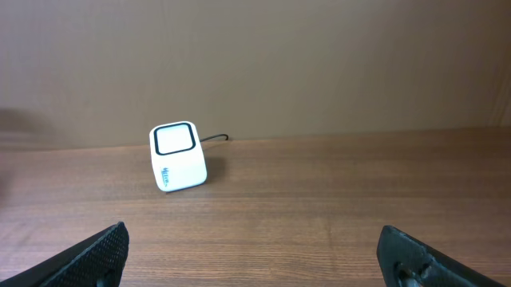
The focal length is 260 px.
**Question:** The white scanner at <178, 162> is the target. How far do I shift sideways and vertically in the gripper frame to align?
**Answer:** 131 mm left and 145 mm down

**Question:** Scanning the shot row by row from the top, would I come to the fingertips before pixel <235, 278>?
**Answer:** Yes

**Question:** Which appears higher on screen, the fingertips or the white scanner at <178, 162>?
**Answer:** The white scanner at <178, 162>

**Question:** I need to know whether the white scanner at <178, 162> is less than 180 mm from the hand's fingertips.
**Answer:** No

